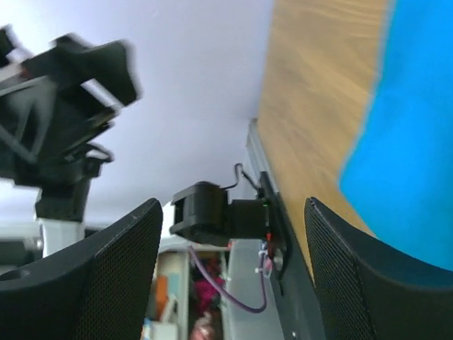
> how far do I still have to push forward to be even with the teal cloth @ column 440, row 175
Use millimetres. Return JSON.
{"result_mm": 29}
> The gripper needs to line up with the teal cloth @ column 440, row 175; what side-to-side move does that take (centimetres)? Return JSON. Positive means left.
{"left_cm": -10.5}
